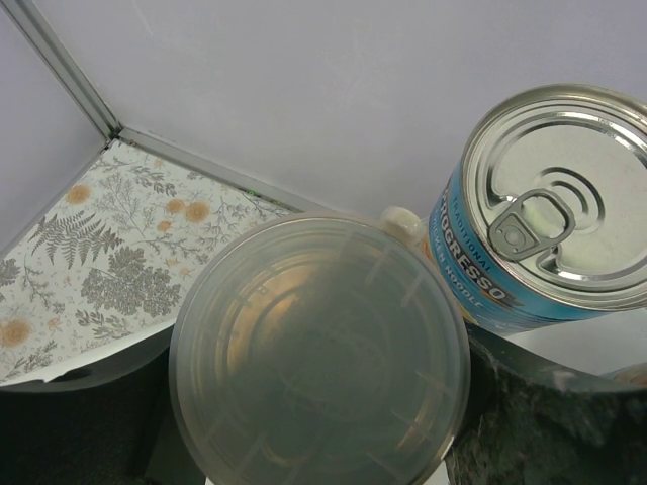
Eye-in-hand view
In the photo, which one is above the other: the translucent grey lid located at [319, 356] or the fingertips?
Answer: the fingertips
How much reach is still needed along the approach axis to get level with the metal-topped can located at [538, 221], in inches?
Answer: about 0.6 in
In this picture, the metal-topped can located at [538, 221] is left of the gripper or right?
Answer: right
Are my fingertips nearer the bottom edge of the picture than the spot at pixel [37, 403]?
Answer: nope
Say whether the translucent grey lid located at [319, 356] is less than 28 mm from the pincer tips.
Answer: nope
